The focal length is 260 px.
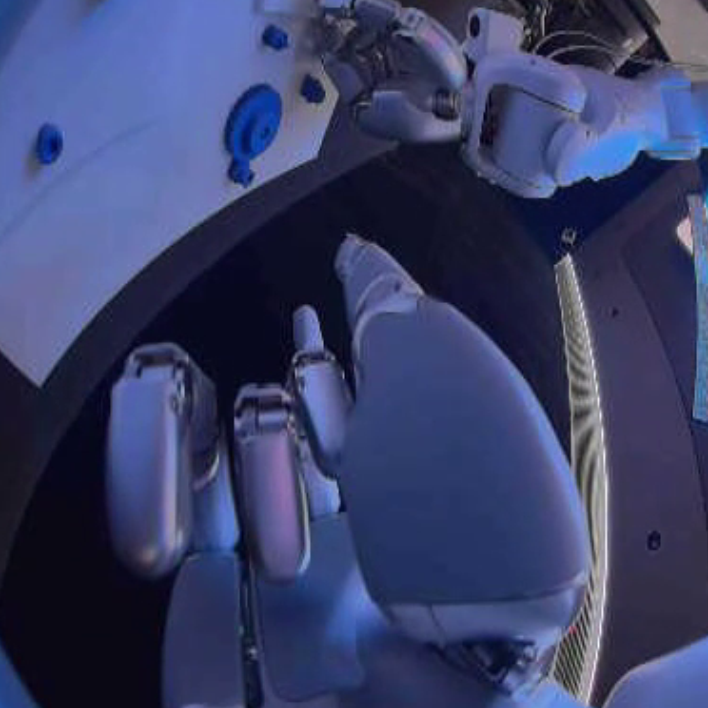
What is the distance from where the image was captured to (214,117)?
0.502ft

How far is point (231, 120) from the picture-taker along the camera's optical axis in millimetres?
167

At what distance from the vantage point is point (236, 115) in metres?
0.165

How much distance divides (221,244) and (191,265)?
5.1cm

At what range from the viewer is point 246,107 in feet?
0.539

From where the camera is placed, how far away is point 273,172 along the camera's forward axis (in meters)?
0.281

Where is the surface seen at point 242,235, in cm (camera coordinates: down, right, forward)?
(-13.4, -15.9, 33.2)

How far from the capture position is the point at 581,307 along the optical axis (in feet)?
4.499

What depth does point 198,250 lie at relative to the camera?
26.6 centimetres

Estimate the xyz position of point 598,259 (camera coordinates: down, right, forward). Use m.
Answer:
(-0.603, 1.870, 1.354)

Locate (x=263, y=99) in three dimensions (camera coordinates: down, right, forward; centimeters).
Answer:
(-17.1, -8.0, 17.0)

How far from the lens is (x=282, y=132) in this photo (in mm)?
241

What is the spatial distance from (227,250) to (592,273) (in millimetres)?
2267

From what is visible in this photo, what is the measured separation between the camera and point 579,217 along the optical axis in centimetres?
151.4
